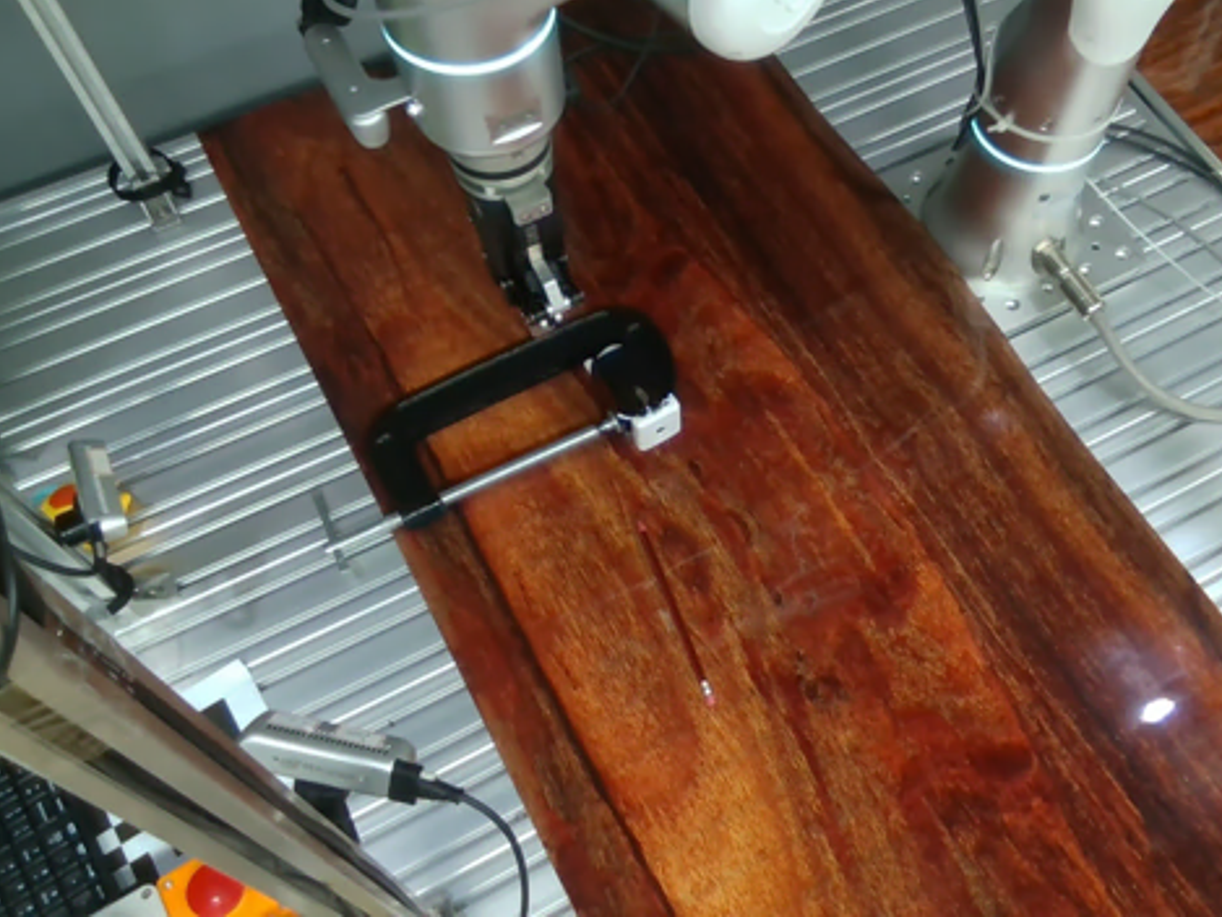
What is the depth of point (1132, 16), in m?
0.922
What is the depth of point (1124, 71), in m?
0.994
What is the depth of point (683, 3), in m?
0.631
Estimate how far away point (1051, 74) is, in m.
0.983
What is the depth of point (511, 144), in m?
0.738
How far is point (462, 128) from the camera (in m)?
0.720
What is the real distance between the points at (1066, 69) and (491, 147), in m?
0.497
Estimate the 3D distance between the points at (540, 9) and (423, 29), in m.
0.068
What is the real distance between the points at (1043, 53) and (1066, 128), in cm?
8.2
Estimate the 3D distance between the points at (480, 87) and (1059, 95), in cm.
52.4
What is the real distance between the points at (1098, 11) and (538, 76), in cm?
44.7
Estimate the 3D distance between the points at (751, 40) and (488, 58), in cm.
15.1
